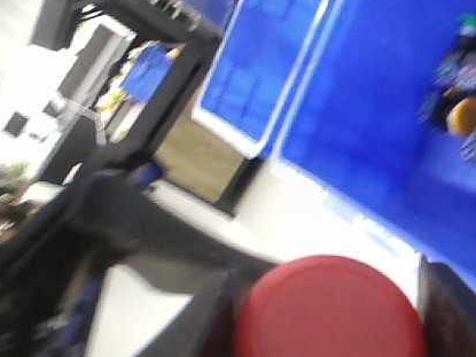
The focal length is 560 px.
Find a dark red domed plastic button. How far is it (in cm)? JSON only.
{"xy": [330, 356], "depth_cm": 9.5}
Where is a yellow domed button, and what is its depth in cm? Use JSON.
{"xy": [463, 118], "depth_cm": 54.6}
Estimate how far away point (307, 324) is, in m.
0.098
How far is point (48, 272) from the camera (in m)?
0.177
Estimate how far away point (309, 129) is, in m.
0.575
